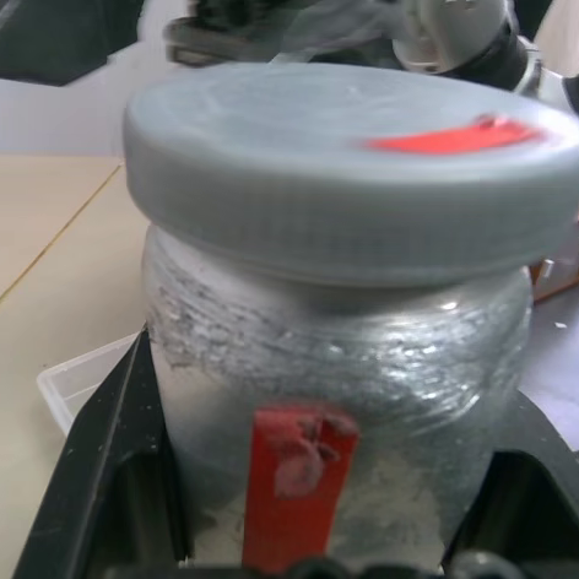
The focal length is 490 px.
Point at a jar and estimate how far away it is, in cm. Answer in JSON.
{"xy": [337, 253], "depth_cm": 5.3}
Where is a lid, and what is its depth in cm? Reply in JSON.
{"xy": [322, 173], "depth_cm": 5.0}
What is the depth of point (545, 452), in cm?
6.2
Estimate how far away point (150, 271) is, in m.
0.060
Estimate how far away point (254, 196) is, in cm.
5.3
